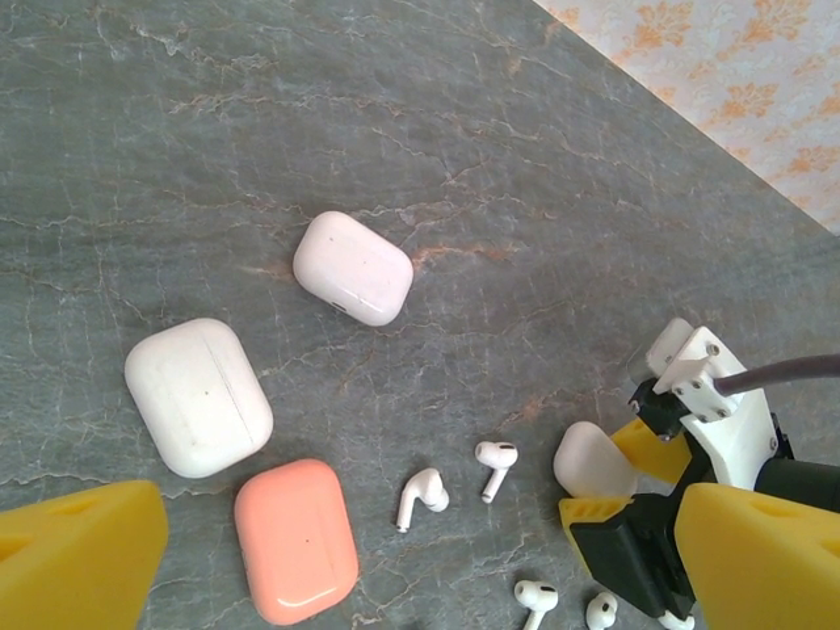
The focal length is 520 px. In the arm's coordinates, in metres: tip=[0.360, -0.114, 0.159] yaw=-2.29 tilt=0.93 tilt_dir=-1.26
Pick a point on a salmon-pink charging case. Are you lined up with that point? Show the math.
Salmon-pink charging case: pixel (293, 524)
Where the gripper would land if it went straight down: (219, 493)
Gap right in the image ≈ 0.025 m
Gap up in the image ≈ -0.012 m
Image right, in the arm's axes = (cos(yaw), sin(yaw)) = (cos(-2.29), sin(-2.29)) = (-0.659, -0.752)
Image up, in the arm's axes = (-sin(yaw), cos(yaw)) = (0.752, -0.659)
Move = gap right * image right + gap up * image up = 0.025 * (-0.659, -0.752) + (-0.012) * (0.752, -0.659) = (-0.025, -0.011) m
New position = tip + move = (0.360, -0.114) + (-0.025, -0.011) = (0.335, -0.125) m
Length of the move = sqrt((-0.025)^2 + (-0.011)^2) = 0.027 m
Lined up (within 0.02 m)? 0.027 >= 0.02, so no
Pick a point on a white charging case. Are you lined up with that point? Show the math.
White charging case: pixel (197, 393)
Where the gripper would land if it went straight down: (219, 493)
Gap right in the image ≈ -0.017 m
Gap up in the image ≈ 0.037 m
Image right, in the arm's axes = (cos(yaw), sin(yaw)) = (cos(-2.29), sin(-2.29)) = (-0.659, -0.752)
Image up, in the arm's axes = (-sin(yaw), cos(yaw)) = (0.752, -0.659)
Move = gap right * image right + gap up * image up = -0.017 * (-0.659, -0.752) + 0.037 * (0.752, -0.659) = (0.039, -0.012) m
New position = tip + move = (0.360, -0.114) + (0.039, -0.012) = (0.399, -0.126) m
Length of the move = sqrt(0.039^2 + (-0.012)^2) = 0.041 m
Lined up (within 0.02 m)? 0.041 >= 0.02, so no
